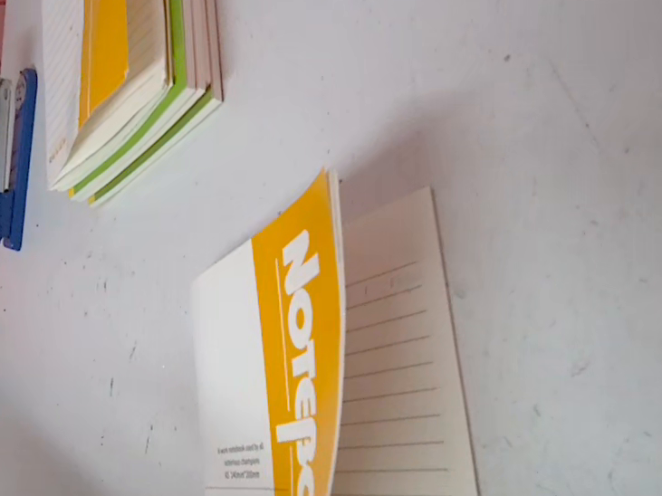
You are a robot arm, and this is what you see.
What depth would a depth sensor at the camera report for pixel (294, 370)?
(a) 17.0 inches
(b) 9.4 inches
b
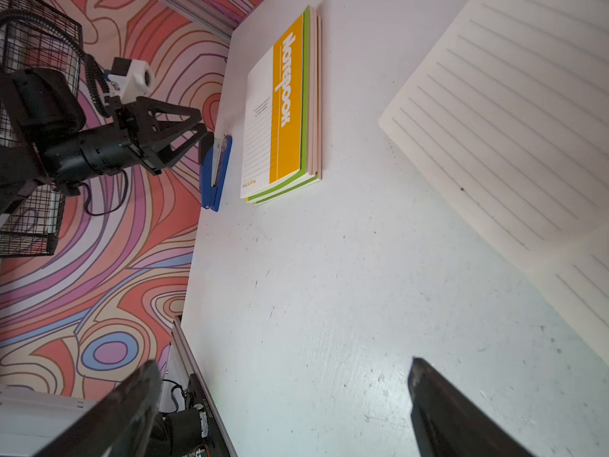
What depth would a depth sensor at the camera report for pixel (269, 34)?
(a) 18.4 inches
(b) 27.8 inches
a
